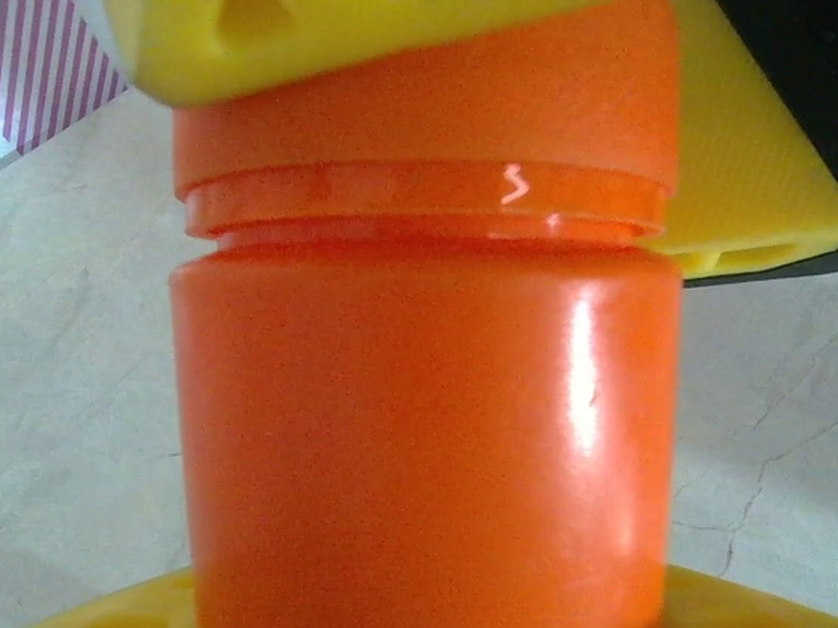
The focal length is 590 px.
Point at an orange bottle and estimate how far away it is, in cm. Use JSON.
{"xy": [427, 326], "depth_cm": 5.0}
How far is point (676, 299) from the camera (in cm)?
5.9
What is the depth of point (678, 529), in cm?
25.2
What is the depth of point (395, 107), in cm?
4.9
